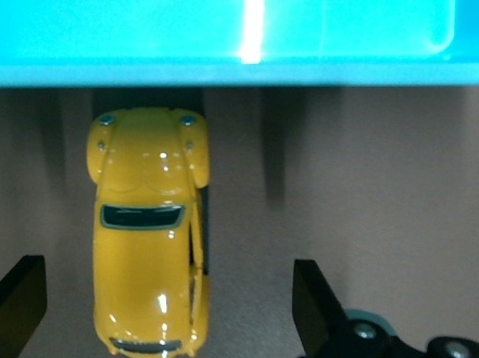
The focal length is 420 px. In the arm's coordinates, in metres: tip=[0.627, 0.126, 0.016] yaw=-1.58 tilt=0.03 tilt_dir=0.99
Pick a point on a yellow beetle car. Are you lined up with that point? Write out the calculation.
Yellow beetle car: pixel (150, 232)
Where the gripper would land: (170, 282)
Offset right in the image: about -0.005 m
Offset up in the image: about 0.024 m
Image right, in the arm's axes = (cos(yaw), sin(yaw)) = (cos(-1.58), sin(-1.58)) = (-0.009, -1.000)
Image up, in the arm's axes = (-sin(yaw), cos(yaw)) = (1.000, -0.009)
Move = offset right * image right + offset up * image up = -0.005 * (-0.009, -1.000) + 0.024 * (1.000, -0.009) = (0.024, 0.005) m
Goal = tip + move = (0.627, 0.126) + (0.024, 0.005) = (0.651, 0.131) m
Distance to move = sqrt(0.024^2 + 0.005^2) = 0.025 m
Lined up (within 0.02 m)? 0.025 >= 0.02, so no
